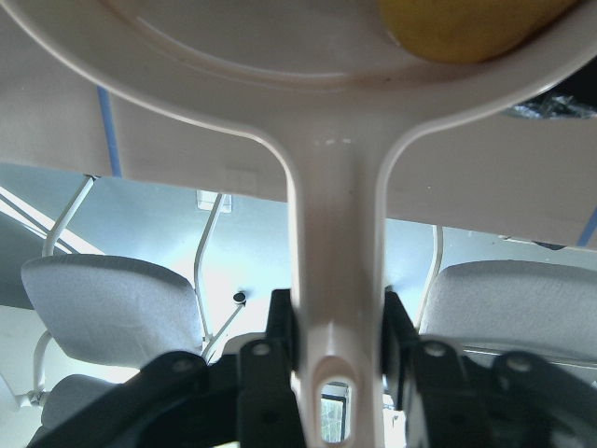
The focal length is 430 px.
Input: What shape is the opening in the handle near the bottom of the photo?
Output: An elongated oval
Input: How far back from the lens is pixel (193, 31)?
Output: 17.8 cm.
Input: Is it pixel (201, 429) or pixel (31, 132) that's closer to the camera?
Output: Pretty sure it's pixel (201, 429).
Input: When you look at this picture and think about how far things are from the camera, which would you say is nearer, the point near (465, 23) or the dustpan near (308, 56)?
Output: The point near (465, 23), it seems.
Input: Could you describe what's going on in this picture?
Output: A pale, beige-pink plastic object with a long handle is held upright by dark gripper jaws, with something yellow-orange by its wide end. Behind it is a light brown surface marked with blue strips. Grey chairs with pale metal frames stand on a shiny floor beyond.
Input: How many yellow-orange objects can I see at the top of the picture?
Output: Just one
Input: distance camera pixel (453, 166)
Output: It's about 39.2 cm away.
